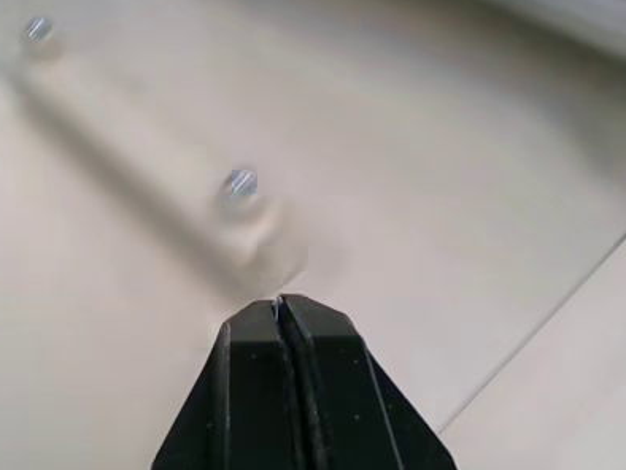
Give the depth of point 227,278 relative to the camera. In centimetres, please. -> 15.2
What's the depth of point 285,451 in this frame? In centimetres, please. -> 6.0
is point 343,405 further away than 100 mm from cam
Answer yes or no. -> No.
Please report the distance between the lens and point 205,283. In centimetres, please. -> 15.3
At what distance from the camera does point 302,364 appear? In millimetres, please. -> 70
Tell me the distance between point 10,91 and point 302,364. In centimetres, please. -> 18.5
